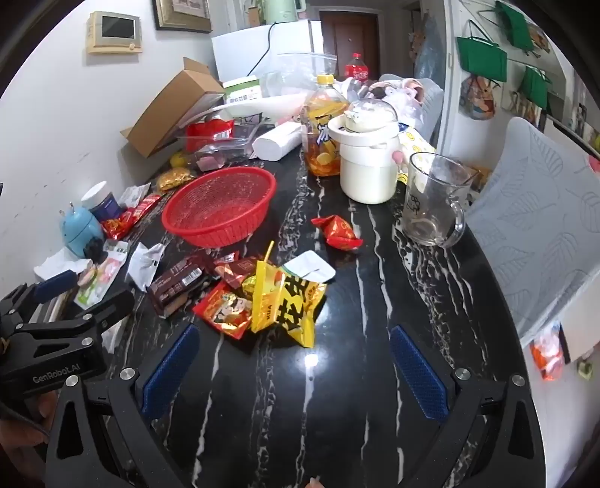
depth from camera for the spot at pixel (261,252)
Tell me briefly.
Roughly 31.0 centimetres from the viewpoint.
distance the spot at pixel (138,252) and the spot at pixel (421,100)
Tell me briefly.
70.2 centimetres or so.
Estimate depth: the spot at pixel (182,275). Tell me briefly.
26.4 centimetres.
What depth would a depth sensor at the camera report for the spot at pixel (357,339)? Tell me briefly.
About 21.6 centimetres.
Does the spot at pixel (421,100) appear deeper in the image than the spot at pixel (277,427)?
Yep
